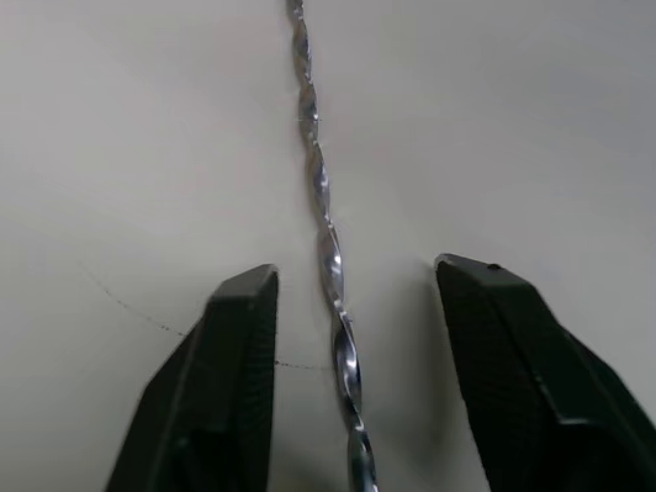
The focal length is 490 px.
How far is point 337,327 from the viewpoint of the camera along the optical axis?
0.334ft

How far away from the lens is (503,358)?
0.069 meters

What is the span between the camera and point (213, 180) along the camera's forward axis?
0.115 metres

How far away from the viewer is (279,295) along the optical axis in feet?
0.341

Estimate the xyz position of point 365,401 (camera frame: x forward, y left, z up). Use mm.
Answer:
(96, -7, -30)

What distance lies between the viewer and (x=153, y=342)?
0.324 ft

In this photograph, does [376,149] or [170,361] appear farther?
[376,149]

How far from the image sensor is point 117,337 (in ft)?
0.324

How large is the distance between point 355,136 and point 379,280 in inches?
1.50

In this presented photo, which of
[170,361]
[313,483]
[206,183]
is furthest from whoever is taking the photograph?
[206,183]

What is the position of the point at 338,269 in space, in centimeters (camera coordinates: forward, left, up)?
(10.7, -0.2, -0.5)

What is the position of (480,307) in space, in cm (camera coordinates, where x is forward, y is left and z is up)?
(7.6, -2.3, -1.0)

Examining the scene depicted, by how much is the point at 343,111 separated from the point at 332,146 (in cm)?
1.1

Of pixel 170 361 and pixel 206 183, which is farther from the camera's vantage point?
pixel 206 183

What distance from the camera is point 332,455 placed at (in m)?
0.091

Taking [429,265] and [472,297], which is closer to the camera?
[472,297]

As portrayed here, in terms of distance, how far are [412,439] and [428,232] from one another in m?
0.044

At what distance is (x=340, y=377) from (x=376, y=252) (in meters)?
0.028

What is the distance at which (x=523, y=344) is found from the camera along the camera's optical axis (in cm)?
6.5

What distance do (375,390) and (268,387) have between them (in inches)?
0.98

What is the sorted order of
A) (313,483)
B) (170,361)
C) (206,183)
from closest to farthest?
1. (170,361)
2. (313,483)
3. (206,183)

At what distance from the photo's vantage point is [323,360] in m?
0.099
